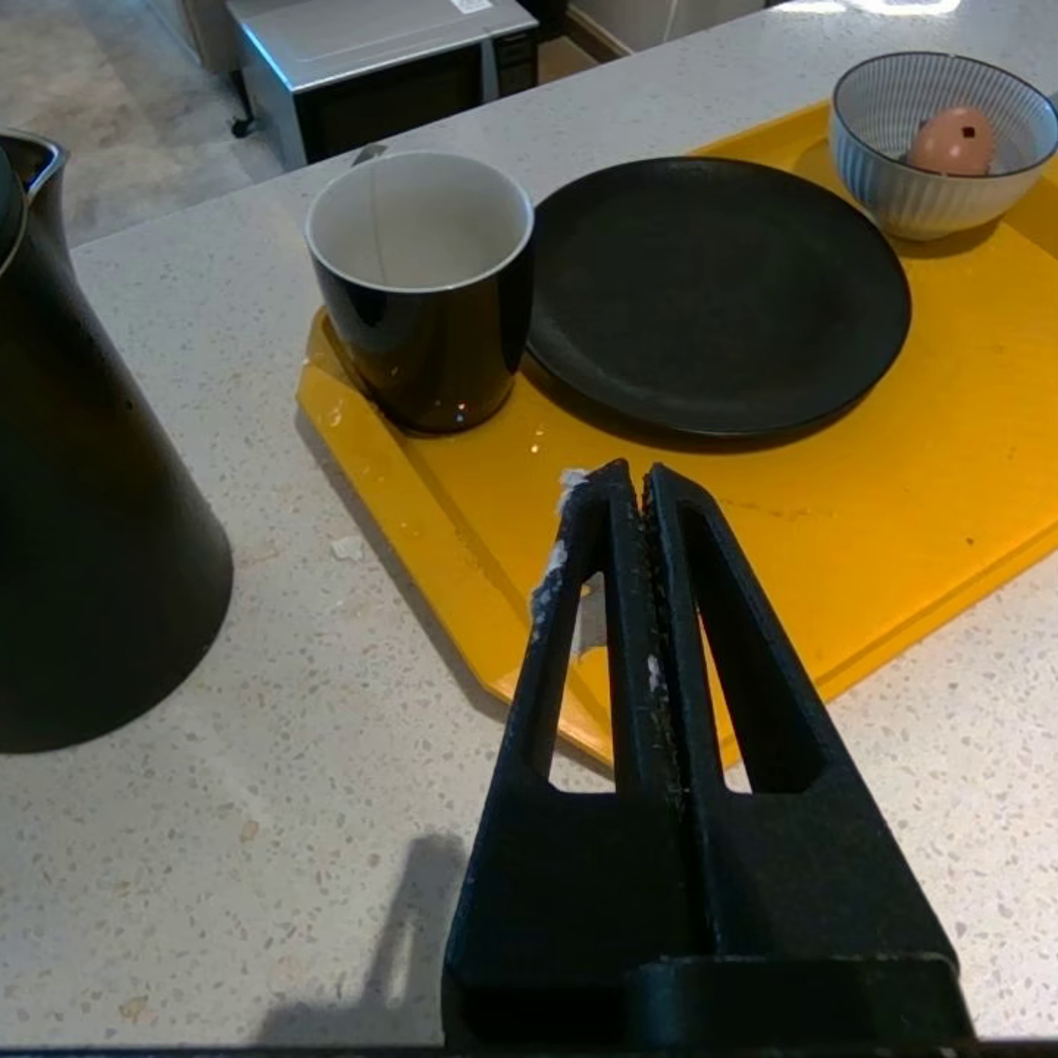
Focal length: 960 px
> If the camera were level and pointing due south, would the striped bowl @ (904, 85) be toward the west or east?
west
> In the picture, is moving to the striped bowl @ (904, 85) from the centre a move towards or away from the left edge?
away from
